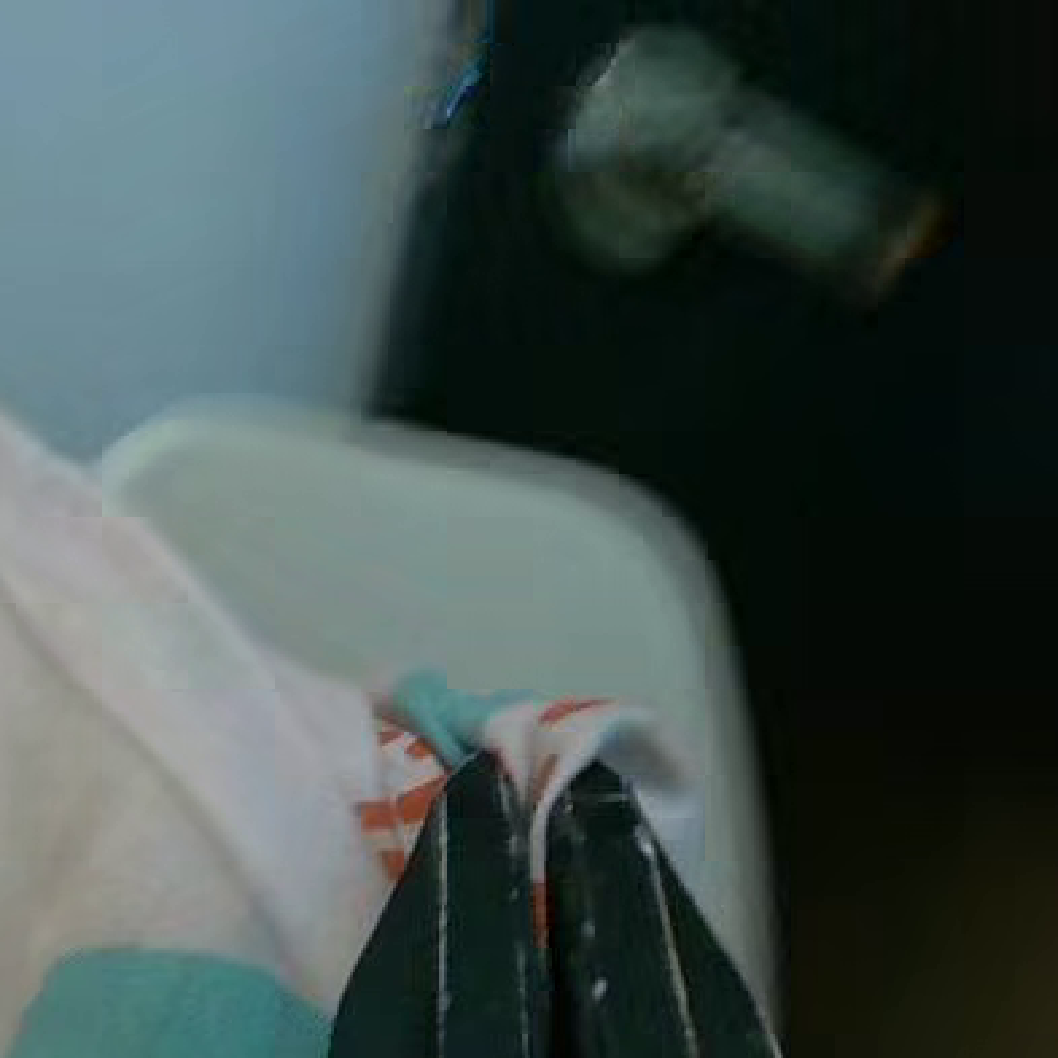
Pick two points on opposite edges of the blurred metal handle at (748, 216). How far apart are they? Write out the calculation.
Actual size ≈ 14.6 cm
Opposite edges: (572, 96), (874, 303)
Size in pixels = sqrt((874 - 572)^2 + (303 - 96)^2) = 366 px
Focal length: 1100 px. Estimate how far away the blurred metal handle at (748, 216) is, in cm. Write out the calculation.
Depth = focal length * actual size / size in pixels = 1100 * 14.6 / 366 = 43.9 cm
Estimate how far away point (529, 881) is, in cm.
8.2
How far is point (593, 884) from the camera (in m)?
0.080
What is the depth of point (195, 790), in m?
0.100
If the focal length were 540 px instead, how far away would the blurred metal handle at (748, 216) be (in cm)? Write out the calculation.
Depth = focal length * actual size / size in pixels = 540 * 14.6 / 366 = 21.5 cm
